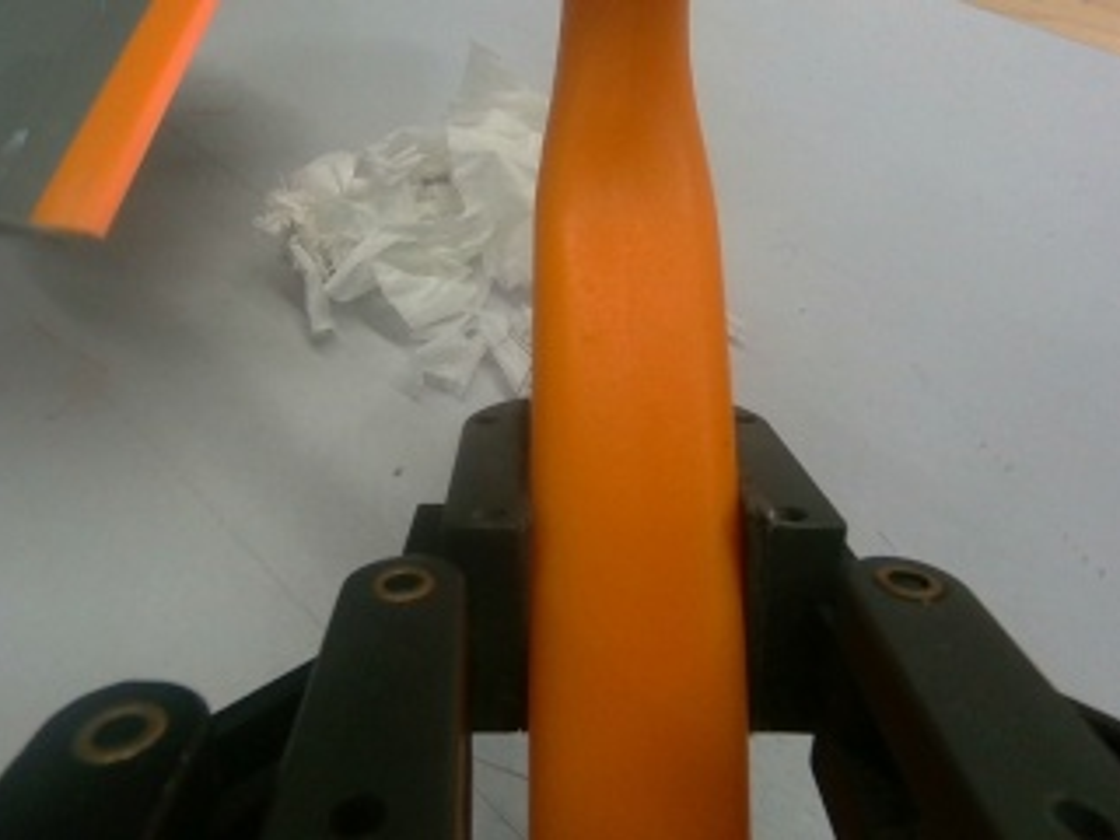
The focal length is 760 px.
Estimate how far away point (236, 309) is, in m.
0.262
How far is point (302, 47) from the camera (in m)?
0.350
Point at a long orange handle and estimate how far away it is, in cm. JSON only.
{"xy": [638, 715], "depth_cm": 7.4}
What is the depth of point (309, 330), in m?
0.256
